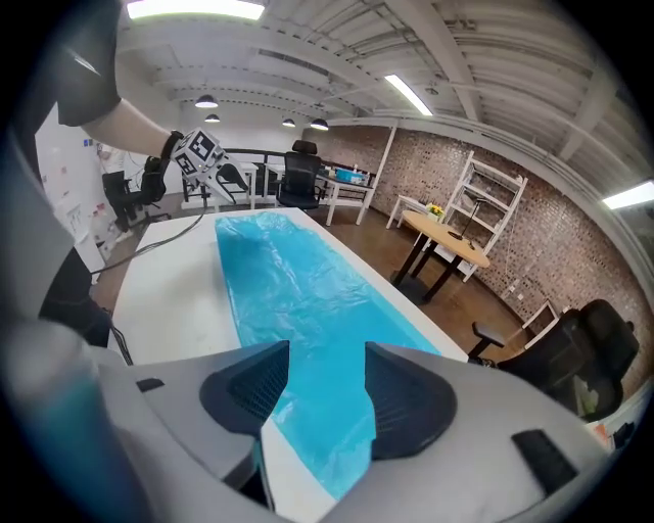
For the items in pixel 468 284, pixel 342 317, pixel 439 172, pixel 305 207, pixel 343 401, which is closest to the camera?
pixel 343 401

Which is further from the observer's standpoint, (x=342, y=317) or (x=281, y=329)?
(x=342, y=317)

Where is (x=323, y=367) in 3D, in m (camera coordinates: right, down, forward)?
(-0.007, 0.148, 0.199)

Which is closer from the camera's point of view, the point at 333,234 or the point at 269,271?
the point at 269,271

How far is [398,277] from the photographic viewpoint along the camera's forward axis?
5.313 feet

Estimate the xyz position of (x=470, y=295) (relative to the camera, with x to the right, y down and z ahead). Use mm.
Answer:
(2253, 492, 1905)

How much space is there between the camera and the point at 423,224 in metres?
1.238

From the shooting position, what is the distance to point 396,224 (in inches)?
142.52

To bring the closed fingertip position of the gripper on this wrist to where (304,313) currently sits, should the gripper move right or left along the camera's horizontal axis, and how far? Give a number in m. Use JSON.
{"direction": "left", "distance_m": 0.037}

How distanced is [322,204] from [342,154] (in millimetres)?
2731

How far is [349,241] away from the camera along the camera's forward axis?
226.2 centimetres

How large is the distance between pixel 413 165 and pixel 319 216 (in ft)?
8.568

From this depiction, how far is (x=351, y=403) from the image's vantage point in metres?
0.163

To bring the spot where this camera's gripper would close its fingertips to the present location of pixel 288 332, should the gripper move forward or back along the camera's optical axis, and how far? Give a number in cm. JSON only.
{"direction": "forward", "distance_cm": 12.3}

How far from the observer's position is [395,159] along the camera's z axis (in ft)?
10.814

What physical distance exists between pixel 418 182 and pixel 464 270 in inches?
86.14

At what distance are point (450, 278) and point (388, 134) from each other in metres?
3.828

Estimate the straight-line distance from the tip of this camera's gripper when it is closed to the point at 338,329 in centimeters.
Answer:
16.1

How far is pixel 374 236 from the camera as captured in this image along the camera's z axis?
8.704 feet

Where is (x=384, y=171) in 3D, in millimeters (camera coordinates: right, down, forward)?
(1512, -2524, 3638)

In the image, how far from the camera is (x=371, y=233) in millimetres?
2736

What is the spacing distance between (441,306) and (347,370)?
1.922 metres

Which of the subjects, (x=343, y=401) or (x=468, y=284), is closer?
(x=343, y=401)

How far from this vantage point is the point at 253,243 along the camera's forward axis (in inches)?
15.45

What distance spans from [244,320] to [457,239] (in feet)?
5.713

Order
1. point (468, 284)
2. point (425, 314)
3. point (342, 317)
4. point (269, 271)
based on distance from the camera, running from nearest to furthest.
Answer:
point (342, 317)
point (269, 271)
point (425, 314)
point (468, 284)

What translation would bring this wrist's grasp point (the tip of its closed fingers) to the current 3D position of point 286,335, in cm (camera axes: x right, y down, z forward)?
(-5.8, 5.8, 11.8)
